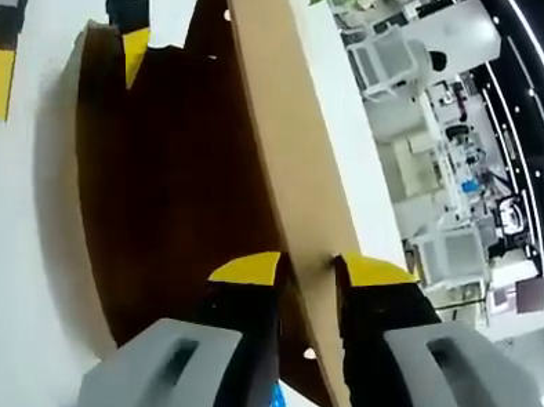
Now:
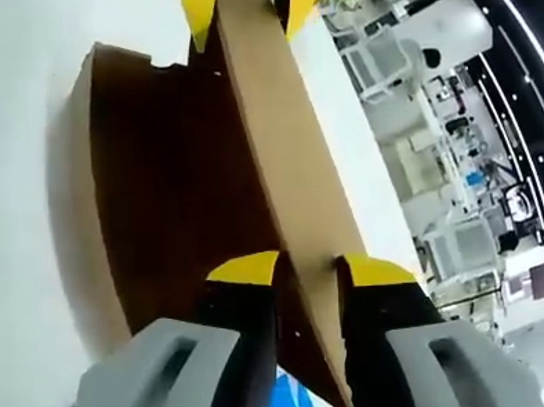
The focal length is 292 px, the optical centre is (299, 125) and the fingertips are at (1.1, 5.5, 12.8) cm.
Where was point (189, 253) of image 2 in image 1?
[177, 244]
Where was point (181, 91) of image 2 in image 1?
[175, 75]
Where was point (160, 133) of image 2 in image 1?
[151, 114]
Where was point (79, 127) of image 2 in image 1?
[67, 107]
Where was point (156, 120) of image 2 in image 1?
[148, 101]
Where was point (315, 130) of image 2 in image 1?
[320, 125]
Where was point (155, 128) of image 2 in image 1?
[146, 110]
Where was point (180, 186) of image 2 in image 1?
[168, 171]
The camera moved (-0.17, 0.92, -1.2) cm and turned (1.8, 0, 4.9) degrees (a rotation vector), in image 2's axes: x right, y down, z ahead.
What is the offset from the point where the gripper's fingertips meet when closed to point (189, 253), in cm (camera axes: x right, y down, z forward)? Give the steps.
In image 1: (177, 244)
Lens distortion: too large to triangulate
Depth by eye ≈ 26.9 cm
Right of the camera ≈ -11.5 cm
Down from the camera ≈ 13.4 cm
From the fingertips = (right, down, depth) - fingertips = (-11.5, 13.4, 26.9) - (1.1, 5.5, 12.8) = (-12.6, 7.9, 14.1) cm
Would the fingertips close on that exact spot? no
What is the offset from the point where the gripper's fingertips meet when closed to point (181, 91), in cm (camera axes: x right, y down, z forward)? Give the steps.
In image 1: (175, 75)
Lens distortion: small
With the camera's turn undone = (175, 75) rotated by (-1.8, 0, -4.9) degrees = (172, 95)
Shift in x = 172 - 181 = -9 px, too small to triangulate
Depth by eye ≈ 28.1 cm
Right of the camera ≈ -12.1 cm
Down from the camera ≈ -3.4 cm
From the fingertips = (right, down, depth) - fingertips = (-12.1, -3.4, 28.1) - (1.1, 5.5, 12.8) = (-13.2, -8.9, 15.3) cm
Would the fingertips close on that exact spot? no
